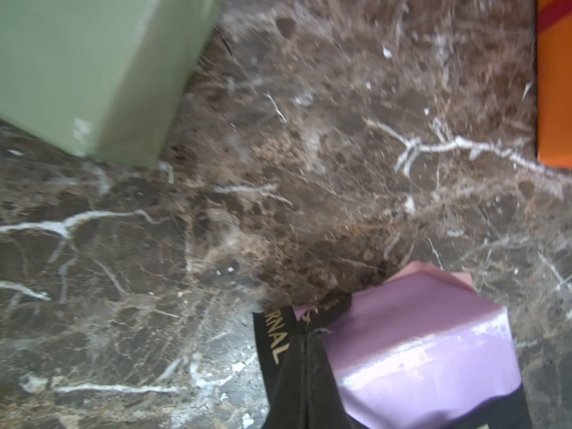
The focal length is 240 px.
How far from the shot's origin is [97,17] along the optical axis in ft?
0.408

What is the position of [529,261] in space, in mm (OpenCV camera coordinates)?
(220, 40, 200)

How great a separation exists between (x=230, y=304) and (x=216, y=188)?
0.084 metres

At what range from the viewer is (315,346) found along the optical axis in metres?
0.085

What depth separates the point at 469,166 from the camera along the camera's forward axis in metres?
0.198

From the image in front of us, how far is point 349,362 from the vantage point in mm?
113

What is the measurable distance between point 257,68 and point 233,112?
0.123 feet

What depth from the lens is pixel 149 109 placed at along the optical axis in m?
0.153

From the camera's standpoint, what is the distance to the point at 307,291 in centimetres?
19.1

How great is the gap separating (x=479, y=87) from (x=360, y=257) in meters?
0.177

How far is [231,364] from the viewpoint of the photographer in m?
0.187

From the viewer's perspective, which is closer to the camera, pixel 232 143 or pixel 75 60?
pixel 75 60

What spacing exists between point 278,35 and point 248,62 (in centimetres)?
3.2

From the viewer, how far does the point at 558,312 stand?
0.658 ft

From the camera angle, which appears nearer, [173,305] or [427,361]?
[427,361]

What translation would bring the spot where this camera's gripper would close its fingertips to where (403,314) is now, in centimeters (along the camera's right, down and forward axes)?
(6.0, 0.3, 3.8)

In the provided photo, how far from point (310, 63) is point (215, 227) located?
0.144m

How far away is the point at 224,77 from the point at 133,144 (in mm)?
83

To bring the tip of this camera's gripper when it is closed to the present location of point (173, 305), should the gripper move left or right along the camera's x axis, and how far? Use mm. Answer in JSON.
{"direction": "left", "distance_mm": 90}

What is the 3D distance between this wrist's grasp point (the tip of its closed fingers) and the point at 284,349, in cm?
4.5

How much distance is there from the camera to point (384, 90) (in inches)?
7.68

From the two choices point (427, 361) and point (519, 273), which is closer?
point (427, 361)

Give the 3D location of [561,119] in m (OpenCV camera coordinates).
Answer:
(0.228, -0.073, 0.181)

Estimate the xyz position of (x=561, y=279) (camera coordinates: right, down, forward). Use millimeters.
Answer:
(253, 56, 201)

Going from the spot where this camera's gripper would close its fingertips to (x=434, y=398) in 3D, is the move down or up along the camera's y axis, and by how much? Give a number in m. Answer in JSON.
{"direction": "down", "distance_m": 0.035}
